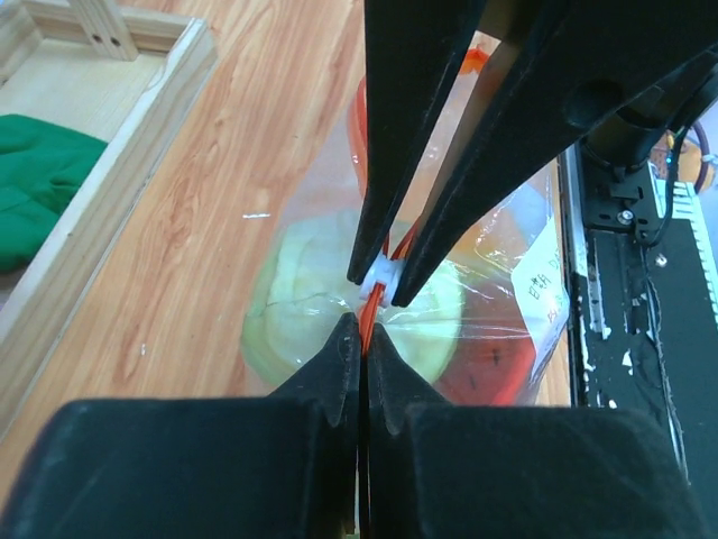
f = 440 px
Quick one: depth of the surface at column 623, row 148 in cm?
41.8 centimeters
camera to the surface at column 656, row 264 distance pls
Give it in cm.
39.8 centimeters
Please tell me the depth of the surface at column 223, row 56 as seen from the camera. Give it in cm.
53.3 centimeters
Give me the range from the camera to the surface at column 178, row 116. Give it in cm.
47.1 centimeters
